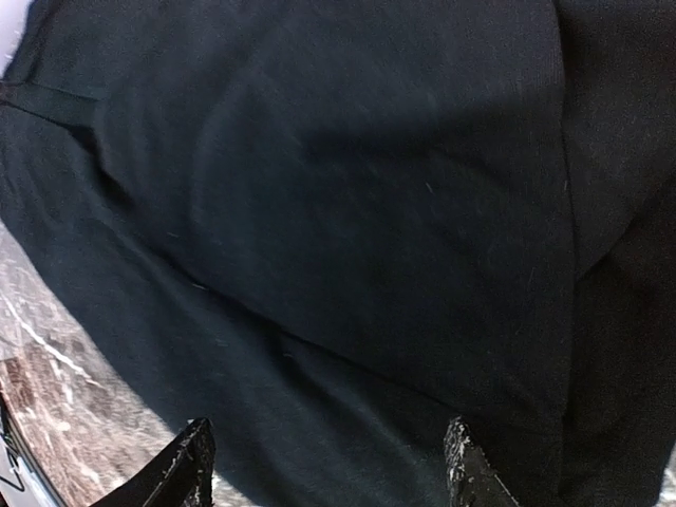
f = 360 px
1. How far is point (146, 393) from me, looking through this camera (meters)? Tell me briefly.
Roughly 0.170 m from the viewpoint.
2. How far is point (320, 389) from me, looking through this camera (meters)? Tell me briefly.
Roughly 0.123 m from the viewpoint.
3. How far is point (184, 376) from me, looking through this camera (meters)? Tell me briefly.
Roughly 0.157 m from the viewpoint.
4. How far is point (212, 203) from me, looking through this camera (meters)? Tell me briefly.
Roughly 0.142 m from the viewpoint.
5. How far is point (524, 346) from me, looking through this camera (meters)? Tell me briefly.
Roughly 0.093 m from the viewpoint.
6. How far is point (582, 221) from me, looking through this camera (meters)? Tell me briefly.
Roughly 0.083 m from the viewpoint.
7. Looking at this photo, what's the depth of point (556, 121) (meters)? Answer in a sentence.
It's roughly 0.082 m from the lens.
